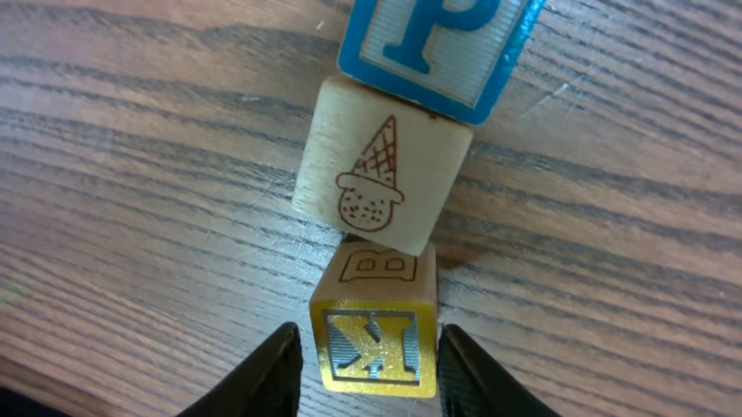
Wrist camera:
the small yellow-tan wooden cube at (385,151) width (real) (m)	0.030
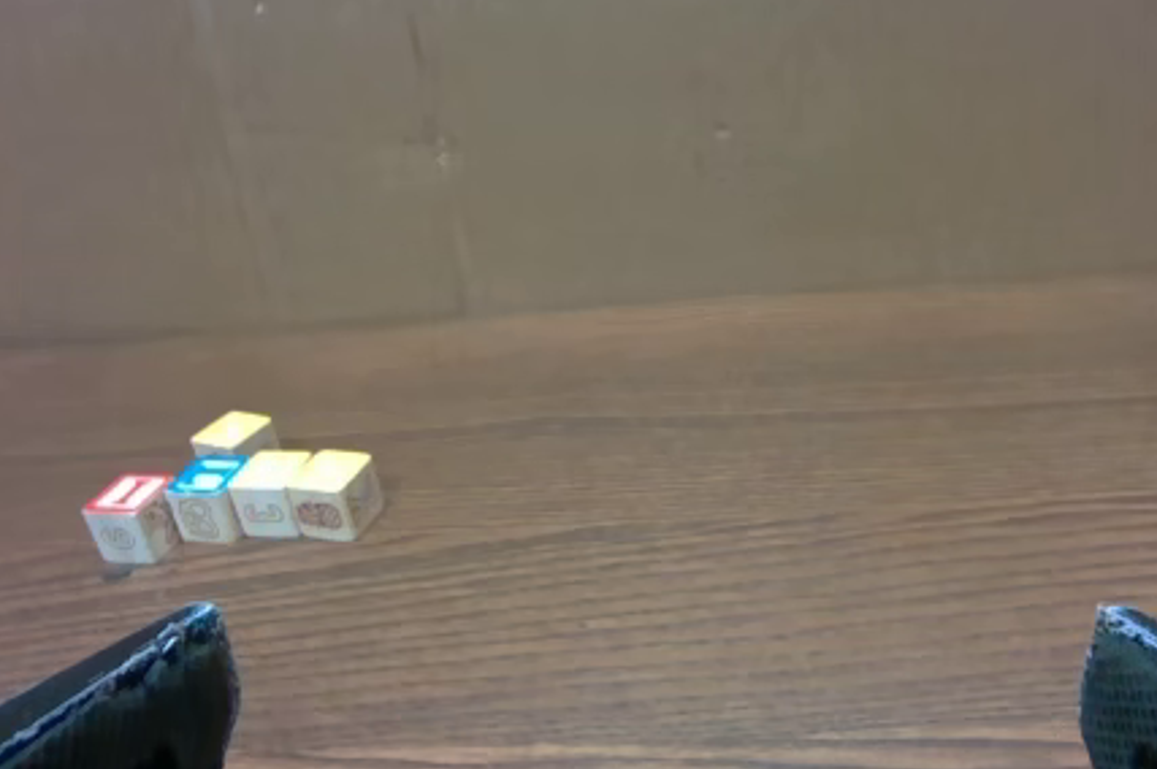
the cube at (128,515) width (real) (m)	0.035
